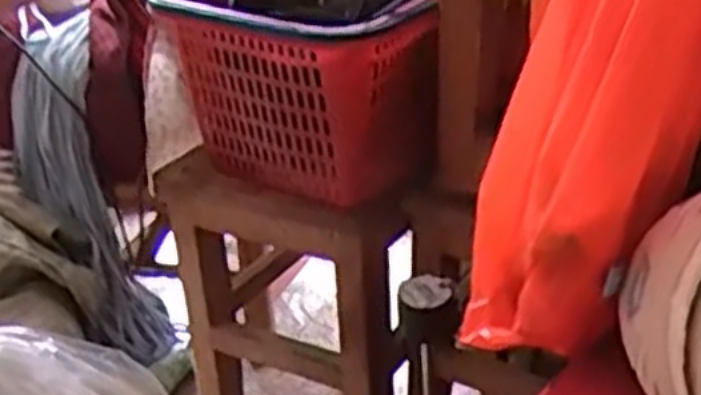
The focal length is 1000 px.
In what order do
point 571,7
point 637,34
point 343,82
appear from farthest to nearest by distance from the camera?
point 343,82, point 571,7, point 637,34

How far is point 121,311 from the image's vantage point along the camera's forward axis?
1.412 m

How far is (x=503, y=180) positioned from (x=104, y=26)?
0.905 metres

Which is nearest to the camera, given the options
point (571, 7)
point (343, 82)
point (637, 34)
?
point (637, 34)

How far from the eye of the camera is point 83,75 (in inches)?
52.37

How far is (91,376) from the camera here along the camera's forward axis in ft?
3.528

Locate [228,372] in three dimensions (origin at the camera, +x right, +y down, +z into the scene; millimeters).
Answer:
(-128, 184, 1034)

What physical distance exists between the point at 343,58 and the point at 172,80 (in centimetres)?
23.4

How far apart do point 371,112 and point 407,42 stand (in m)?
0.063

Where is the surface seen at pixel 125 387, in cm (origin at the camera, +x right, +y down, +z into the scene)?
(-25.1, 21.2, 110.1)

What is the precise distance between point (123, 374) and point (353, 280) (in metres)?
0.358

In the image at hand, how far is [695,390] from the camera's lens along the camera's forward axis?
0.470 m

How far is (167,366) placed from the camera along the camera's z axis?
1.366 meters

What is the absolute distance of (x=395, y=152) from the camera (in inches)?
33.61

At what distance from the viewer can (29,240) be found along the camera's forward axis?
125.1 centimetres

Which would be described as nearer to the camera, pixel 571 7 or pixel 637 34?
pixel 637 34

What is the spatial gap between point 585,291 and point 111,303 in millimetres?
980

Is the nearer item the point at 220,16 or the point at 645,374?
the point at 645,374

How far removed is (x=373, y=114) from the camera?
0.819 metres

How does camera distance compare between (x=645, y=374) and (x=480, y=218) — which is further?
(x=480, y=218)

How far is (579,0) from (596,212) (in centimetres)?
11.5

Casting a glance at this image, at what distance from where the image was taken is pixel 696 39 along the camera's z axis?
1.581 feet

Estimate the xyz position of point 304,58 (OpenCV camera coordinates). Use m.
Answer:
(-0.038, -0.114, 0.830)
